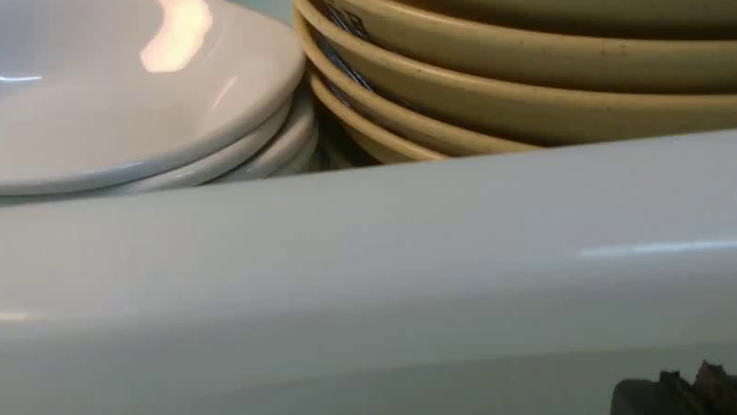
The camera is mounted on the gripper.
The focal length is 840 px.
Input: I'd like the distance from the camera to the point at column 361, row 209.
(A) 15 cm (B) 21 cm (C) 30 cm (D) 43 cm
Output: A
Input: Determine whether the point at column 151, row 74 is positioned farther from the camera than the point at column 365, row 82.
(A) Yes (B) No
Output: A
Input: Along the viewing direction, how far away is the point at column 441, row 113?
(A) 22 cm (B) 68 cm (C) 38 cm
Output: A
Input: What depth would a depth sensor at the camera report for the point at column 351, row 203?
(A) 25 cm (B) 15 cm
Output: B
Input: What distance separates the point at column 154, row 209 from the camera?
(A) 15 cm (B) 50 cm (C) 34 cm (D) 23 cm
Output: A
Input: Checking: how far is the point at column 154, row 209 from the point at column 365, row 82?
(A) 9 cm (B) 19 cm (C) 2 cm (D) 4 cm
Output: A
Input: Measure the straight-line distance from the point at column 351, row 203 to the point at column 703, row 220.
(A) 3 cm (B) 6 cm (C) 2 cm
Output: B
Input: How far is the point at column 703, row 220 from me, looking through this camera?
(A) 22 cm (B) 14 cm
Output: B
